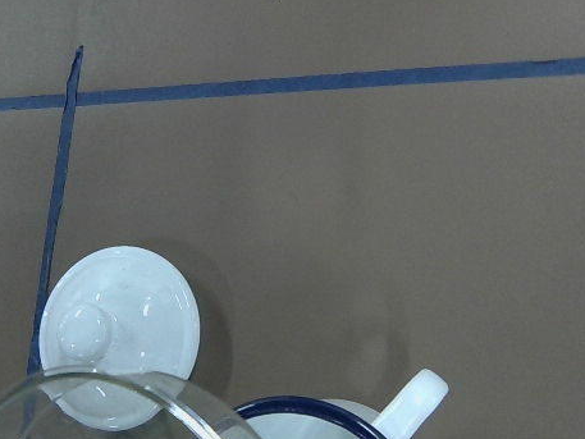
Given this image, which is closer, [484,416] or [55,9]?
[484,416]

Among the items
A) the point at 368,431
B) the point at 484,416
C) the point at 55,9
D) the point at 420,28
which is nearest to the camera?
the point at 368,431

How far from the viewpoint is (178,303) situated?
1.129 ft

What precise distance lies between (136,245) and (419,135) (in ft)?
0.61

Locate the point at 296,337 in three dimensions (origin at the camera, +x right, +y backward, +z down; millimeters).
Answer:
(2, -338, 67)

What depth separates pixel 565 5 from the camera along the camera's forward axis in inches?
13.37

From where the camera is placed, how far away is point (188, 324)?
0.34 m

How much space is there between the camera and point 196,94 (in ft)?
1.28

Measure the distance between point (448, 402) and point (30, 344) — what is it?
0.27 metres

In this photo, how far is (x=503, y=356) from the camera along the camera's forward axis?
0.31 meters

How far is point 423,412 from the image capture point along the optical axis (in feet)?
0.80

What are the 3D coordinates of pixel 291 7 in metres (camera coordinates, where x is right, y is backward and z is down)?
(-0.001, -0.386, -0.135)

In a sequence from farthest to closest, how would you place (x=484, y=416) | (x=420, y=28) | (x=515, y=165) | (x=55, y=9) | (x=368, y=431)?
1. (x=55, y=9)
2. (x=420, y=28)
3. (x=515, y=165)
4. (x=484, y=416)
5. (x=368, y=431)

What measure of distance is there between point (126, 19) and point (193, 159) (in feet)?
0.40

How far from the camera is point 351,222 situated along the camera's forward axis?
13.54 inches

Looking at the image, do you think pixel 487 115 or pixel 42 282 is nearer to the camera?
pixel 487 115

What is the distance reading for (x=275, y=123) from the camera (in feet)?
1.22

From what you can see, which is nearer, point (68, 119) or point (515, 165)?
point (515, 165)

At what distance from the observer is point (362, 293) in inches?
13.10

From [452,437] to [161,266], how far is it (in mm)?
188

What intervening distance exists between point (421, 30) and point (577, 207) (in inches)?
5.29

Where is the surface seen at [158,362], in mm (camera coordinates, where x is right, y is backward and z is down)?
(-77, -332, 82)

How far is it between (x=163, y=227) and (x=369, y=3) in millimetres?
187
